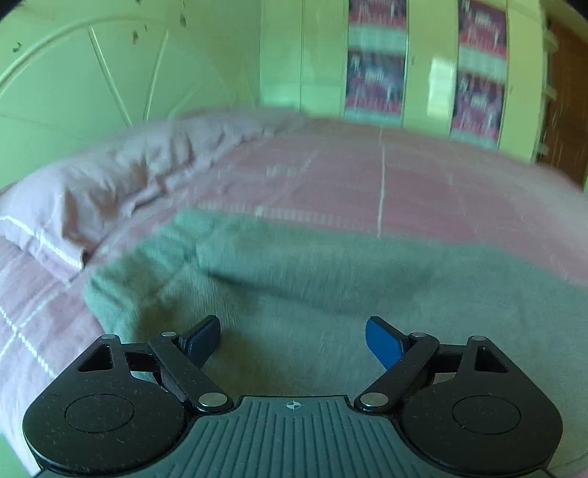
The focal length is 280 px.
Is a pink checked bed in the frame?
Yes

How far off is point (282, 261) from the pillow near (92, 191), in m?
0.311 m

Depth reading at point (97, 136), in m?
0.617 m

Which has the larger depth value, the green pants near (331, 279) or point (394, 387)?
The green pants near (331, 279)

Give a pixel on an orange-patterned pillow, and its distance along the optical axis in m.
Not in this picture

